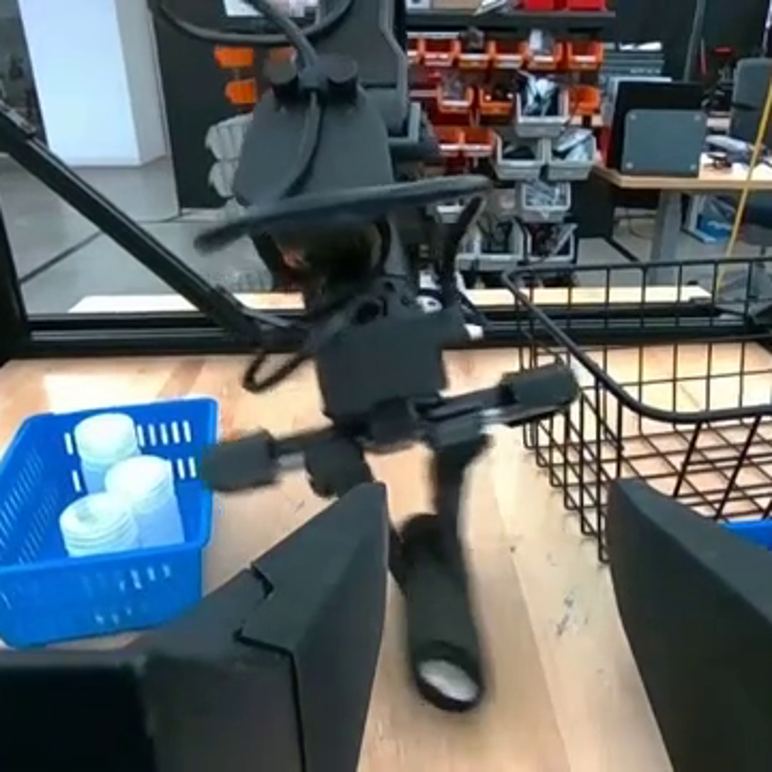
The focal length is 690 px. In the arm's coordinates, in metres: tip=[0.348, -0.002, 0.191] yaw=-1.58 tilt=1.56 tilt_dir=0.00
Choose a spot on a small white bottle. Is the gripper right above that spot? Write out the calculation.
Small white bottle: at (97, 524)
Spot straight below the gripper: below the image
Offset right in the image: about -0.168 m
Offset up in the image: about 0.180 m
Image right, in the arm's axes = (cos(yaw), sin(yaw)) = (cos(-1.58), sin(-1.58)) = (-0.009, -1.000)
Image up, in the arm's axes = (-sin(yaw), cos(yaw)) = (1.000, -0.009)
Move = offset right * image right + offset up * image up = -0.168 * (-0.009, -1.000) + 0.180 * (1.000, -0.009) = (0.182, 0.166) m
New position = tip + move = (0.348, -0.002) + (0.182, 0.166) = (0.530, 0.164) m
Distance to move = sqrt(0.182^2 + 0.166^2) = 0.246 m
Lined up (within 0.02 m)? 0.246 >= 0.02, so no
